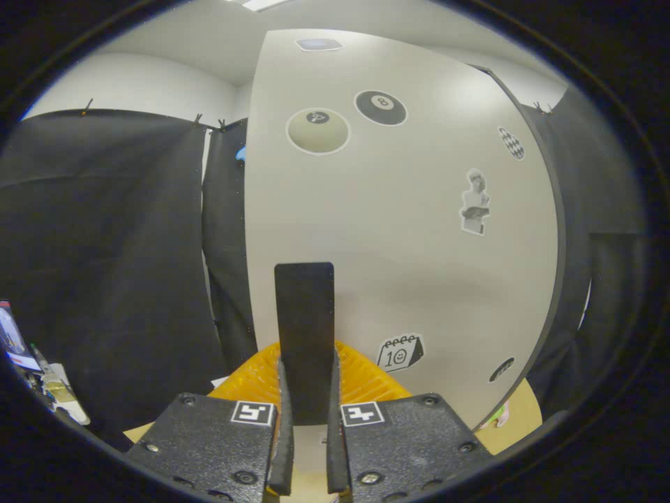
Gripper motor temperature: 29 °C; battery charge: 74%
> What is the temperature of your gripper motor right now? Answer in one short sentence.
My gripper motor is at 29 °C.
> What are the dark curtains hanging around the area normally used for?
They are normally used to block light or screen off a space.
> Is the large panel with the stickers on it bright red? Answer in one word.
No
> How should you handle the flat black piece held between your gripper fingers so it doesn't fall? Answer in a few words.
Keep a firm, steady grip.
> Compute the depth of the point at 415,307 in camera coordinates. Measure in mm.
193 millimetres
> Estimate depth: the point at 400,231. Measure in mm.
190 millimetres
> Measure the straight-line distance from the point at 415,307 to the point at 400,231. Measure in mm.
81 millimetres
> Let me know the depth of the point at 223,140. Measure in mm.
915 millimetres
